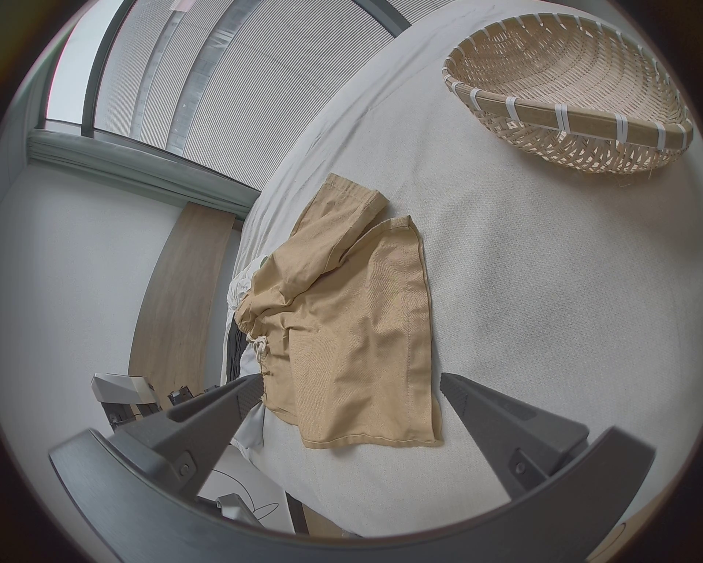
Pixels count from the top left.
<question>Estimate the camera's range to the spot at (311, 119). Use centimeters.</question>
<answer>91.0 centimeters</answer>
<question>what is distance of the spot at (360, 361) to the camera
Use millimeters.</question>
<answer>196 millimeters</answer>
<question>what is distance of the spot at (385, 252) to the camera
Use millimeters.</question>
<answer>216 millimeters</answer>
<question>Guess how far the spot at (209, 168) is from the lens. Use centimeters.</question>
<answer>101.7 centimeters</answer>
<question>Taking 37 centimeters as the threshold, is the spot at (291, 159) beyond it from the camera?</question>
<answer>yes</answer>
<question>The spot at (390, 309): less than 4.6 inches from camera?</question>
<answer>no</answer>
